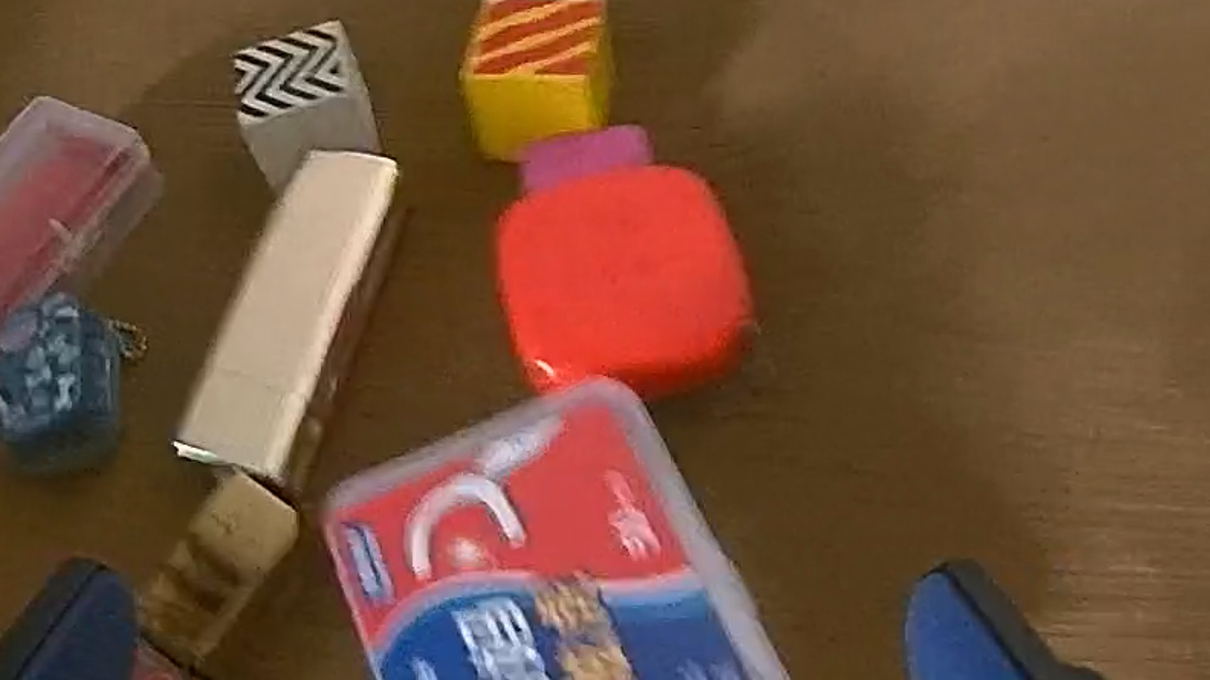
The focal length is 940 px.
How wide is the black-and-white zigzag box at (301, 86) where the fingers would close on it?
(A) 0.035m (B) 0.024m
(A) 0.035m
